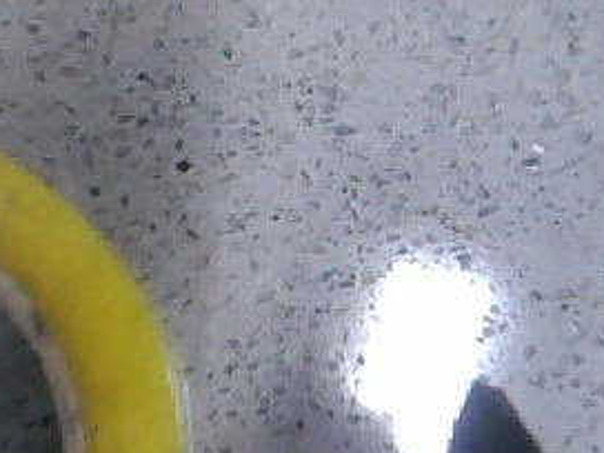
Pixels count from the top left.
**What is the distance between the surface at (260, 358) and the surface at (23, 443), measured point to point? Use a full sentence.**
Measured point to point, the surface at (260, 358) and the surface at (23, 443) are 4.9cm apart.

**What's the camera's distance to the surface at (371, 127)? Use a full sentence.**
The range from the camera to the surface at (371, 127) is 21.7cm.

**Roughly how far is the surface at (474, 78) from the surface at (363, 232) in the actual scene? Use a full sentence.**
distance from the surface at (474, 78) to the surface at (363, 232) is roughly 3.7cm

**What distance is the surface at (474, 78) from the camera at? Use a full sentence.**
In camera coordinates, the surface at (474, 78) has a depth of 22.0cm.

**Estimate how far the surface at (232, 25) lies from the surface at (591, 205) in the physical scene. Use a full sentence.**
The distance of the surface at (591, 205) from the surface at (232, 25) is about 7.8cm.

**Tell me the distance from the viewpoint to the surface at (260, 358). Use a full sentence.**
The estimated depth of the surface at (260, 358) from the camera is 21.1cm.

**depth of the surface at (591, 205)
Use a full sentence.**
The surface at (591, 205) is at a depth of 21.8cm.

